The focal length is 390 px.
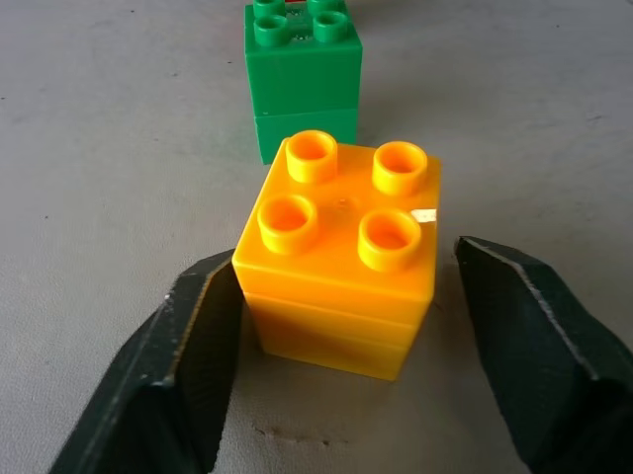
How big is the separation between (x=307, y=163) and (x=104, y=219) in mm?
73

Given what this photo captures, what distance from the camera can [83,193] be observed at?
4.86 inches

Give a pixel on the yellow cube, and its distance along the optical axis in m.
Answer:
(342, 263), 0.069 m

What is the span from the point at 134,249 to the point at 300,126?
61 millimetres

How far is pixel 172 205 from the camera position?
0.119 meters

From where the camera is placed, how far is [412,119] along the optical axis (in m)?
0.141

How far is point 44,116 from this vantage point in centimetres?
14.9

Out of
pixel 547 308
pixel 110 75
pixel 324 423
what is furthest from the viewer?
pixel 110 75

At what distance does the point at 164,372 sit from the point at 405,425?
2.11 inches

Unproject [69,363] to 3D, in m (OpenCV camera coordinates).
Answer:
(-0.058, 0.030, 0.091)

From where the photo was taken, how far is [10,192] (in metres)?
0.124

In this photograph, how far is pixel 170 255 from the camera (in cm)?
10.8

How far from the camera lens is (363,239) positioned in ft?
0.220

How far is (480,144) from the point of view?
13.4 centimetres

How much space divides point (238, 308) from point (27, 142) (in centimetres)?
11.4

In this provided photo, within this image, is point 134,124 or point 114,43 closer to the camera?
point 134,124

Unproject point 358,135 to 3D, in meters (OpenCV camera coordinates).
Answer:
(0.015, -0.037, 0.139)

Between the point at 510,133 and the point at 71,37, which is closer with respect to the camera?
the point at 510,133
